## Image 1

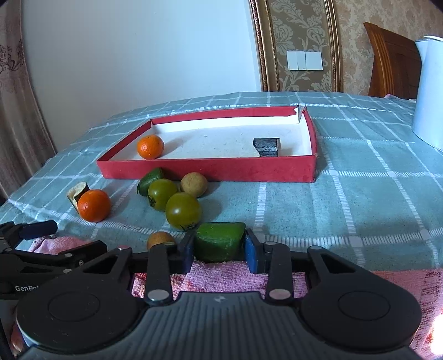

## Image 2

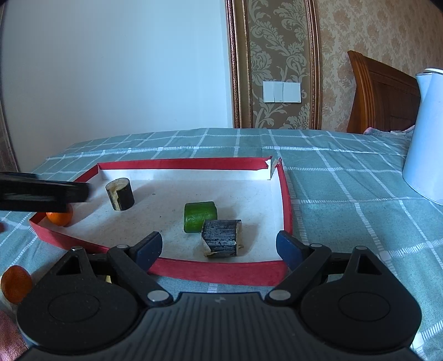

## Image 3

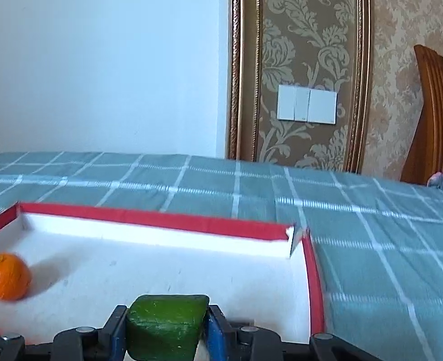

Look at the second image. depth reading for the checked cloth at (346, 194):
26.0 cm
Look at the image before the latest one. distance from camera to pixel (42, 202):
12.0 cm
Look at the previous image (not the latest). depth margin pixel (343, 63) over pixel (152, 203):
49.7 cm
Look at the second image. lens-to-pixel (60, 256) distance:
18.1 cm
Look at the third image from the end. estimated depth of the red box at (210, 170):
23.5 cm
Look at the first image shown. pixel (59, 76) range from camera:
75.2 cm
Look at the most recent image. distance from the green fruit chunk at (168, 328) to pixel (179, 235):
21.6 cm
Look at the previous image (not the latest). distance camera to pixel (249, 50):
66.6 cm
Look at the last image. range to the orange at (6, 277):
21.6 cm
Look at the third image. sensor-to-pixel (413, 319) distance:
25.1 cm
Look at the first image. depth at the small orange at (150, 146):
30.4 cm
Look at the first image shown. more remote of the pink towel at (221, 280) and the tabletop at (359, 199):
the tabletop
